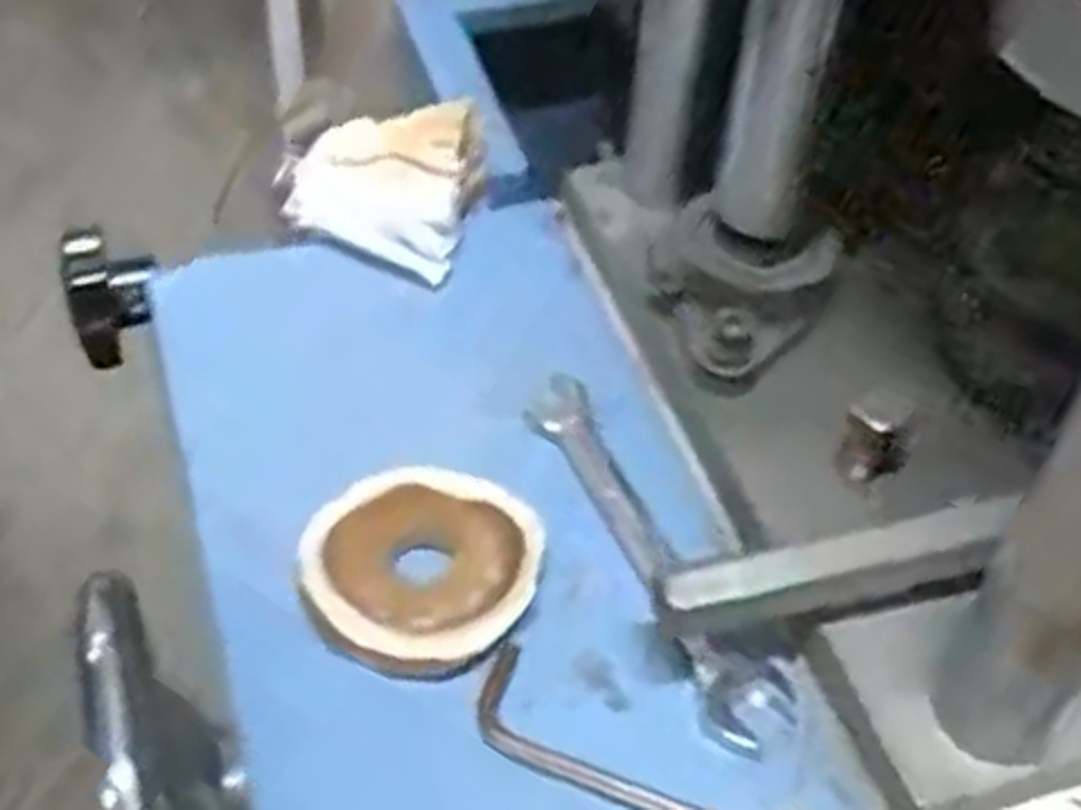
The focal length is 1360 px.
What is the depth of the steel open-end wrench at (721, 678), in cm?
43.0
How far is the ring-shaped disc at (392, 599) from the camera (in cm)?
42.0
